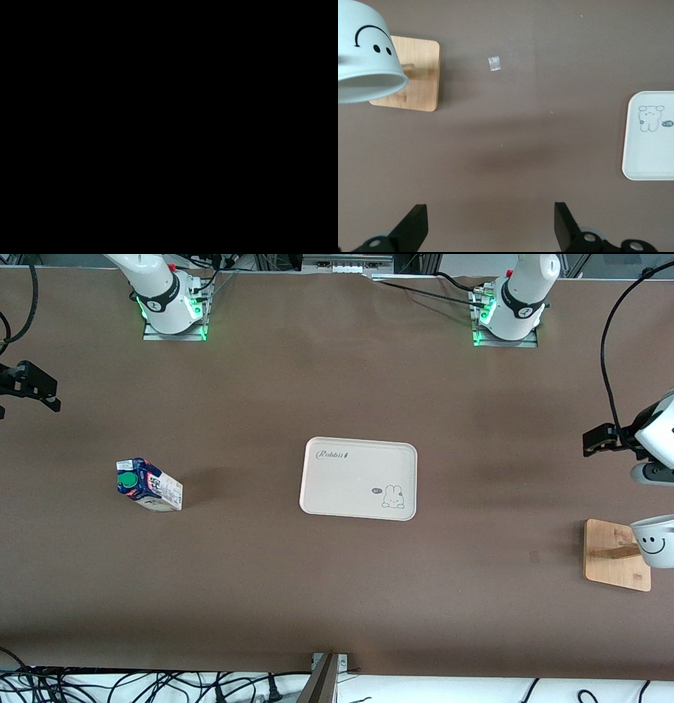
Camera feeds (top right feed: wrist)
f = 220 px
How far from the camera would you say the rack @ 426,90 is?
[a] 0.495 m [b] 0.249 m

a

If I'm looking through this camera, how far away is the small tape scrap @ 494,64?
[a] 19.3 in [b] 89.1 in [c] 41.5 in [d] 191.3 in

a

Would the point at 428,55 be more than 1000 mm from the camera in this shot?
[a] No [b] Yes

a

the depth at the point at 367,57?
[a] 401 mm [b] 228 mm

b

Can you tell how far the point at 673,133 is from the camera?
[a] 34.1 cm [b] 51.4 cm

b

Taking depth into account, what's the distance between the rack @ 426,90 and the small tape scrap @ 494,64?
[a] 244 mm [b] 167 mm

b

